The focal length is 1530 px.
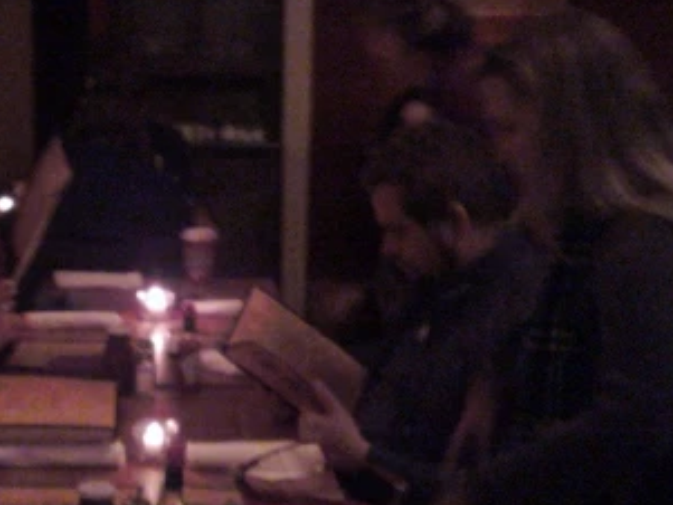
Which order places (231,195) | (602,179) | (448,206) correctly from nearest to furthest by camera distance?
1. (602,179)
2. (448,206)
3. (231,195)

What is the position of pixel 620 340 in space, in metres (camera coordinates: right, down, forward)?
(0.34, 0.11, 1.88)

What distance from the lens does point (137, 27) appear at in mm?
6876

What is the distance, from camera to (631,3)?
6.96 metres

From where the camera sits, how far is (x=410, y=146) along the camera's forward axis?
2.55 metres

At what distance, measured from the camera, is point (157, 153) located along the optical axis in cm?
525

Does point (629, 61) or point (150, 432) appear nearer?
point (629, 61)

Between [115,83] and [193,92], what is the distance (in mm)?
1032

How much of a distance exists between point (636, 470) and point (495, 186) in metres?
0.75

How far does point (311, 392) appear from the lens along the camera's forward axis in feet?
8.11

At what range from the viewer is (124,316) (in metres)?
3.69

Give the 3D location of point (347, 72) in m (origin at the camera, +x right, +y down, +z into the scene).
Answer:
(0.05, -0.79, 6.82)

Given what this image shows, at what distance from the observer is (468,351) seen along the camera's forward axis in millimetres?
2509

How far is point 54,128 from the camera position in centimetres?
726

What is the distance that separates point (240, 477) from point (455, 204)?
0.68 m

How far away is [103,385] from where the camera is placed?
2883 millimetres

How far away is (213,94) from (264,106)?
0.81ft

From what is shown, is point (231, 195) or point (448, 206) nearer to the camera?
point (448, 206)

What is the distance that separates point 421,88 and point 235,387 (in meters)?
1.24

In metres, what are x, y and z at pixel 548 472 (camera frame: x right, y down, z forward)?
(0.27, 0.28, 1.98)

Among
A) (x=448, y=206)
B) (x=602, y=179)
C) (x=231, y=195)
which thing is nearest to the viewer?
(x=602, y=179)

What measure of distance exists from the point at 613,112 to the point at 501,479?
491 mm
